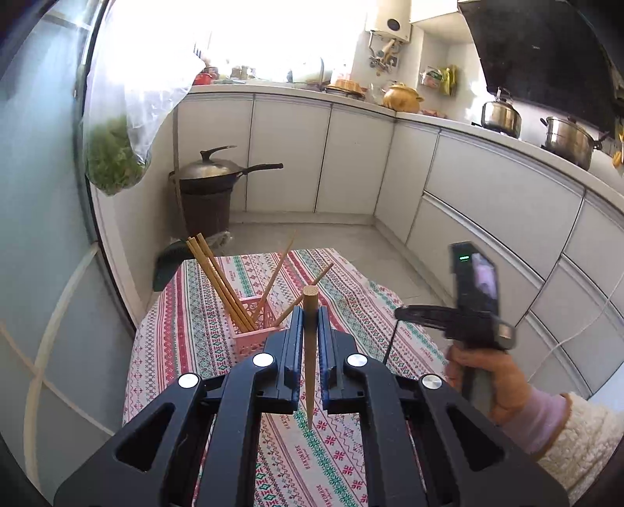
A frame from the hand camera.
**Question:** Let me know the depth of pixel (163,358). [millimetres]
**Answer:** Pixel (163,358) sits about 346 mm away.

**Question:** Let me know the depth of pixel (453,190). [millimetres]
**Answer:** Pixel (453,190) sits about 880 mm away.

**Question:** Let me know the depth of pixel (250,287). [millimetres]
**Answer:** Pixel (250,287) sits about 540 mm away.

